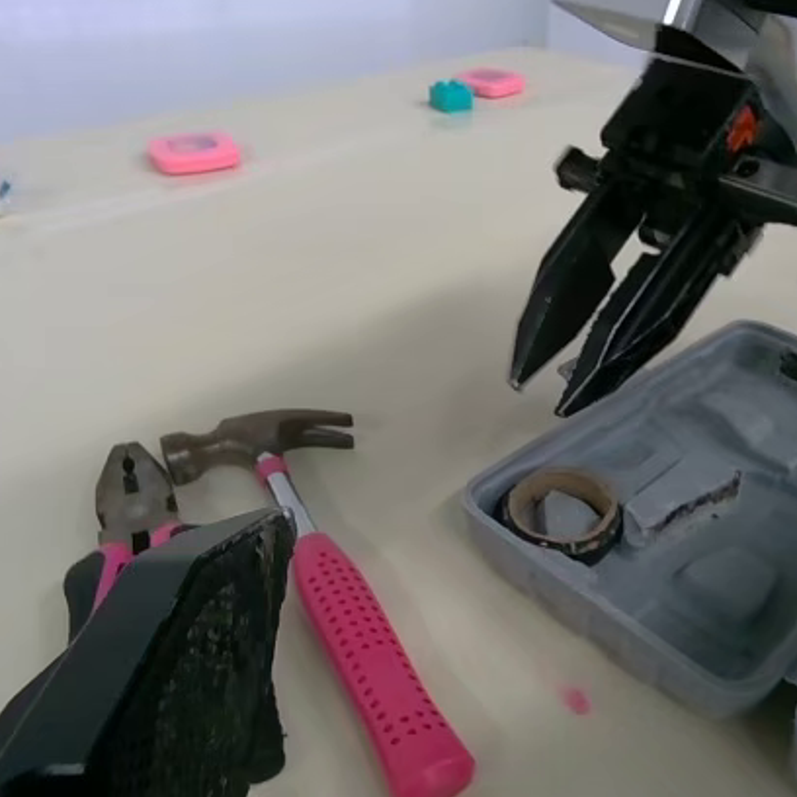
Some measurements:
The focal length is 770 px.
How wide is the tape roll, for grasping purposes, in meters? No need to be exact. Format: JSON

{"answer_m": 0.04}

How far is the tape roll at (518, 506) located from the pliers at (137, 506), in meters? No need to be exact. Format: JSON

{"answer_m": 0.13}

